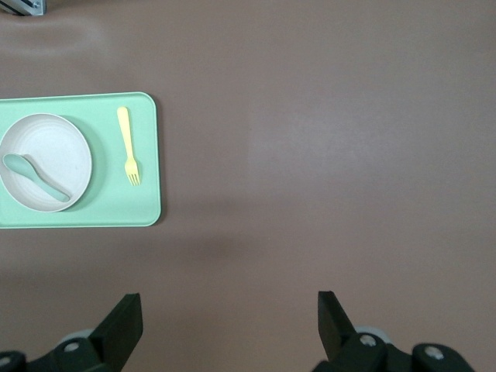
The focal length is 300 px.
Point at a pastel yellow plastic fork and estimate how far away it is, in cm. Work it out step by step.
Position in the image: (122, 115)
Endpoints: (120, 107), (134, 185)
Size in the image = sqrt((134 - 120)^2 + (185 - 107)^2) = 79 px
Physical size: about 15.6 cm
Depth = focal length * physical size / size in the image = 300 * 15.6 / 79 = 59.2 cm
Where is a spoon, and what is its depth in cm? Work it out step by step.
Position in the image: (14, 162)
Endpoints: (5, 155), (68, 196)
Size in the image = sqrt((68 - 5)^2 + (196 - 155)^2) = 75 px
Physical size: about 14.8 cm
Depth = focal length * physical size / size in the image = 300 * 14.8 / 75 = 59.2 cm
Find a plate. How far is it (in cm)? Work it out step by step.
Position in the image: (45, 139)
Endpoints: (46, 113), (46, 211)
Size in the image = 211 - 113 = 98 px
Physical size: about 19.6 cm
Depth = focal length * physical size / size in the image = 300 * 19.6 / 98 = 60.0 cm
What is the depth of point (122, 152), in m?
0.599
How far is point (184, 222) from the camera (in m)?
0.599
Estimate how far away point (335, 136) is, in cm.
56.3
